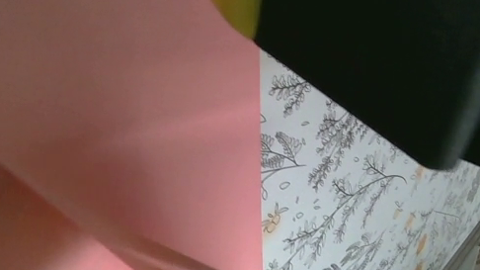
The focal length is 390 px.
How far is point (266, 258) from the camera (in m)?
0.17
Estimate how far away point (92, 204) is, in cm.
9.9
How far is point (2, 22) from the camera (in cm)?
7.4
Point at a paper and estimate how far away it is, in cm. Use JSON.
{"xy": [104, 84], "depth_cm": 9.3}
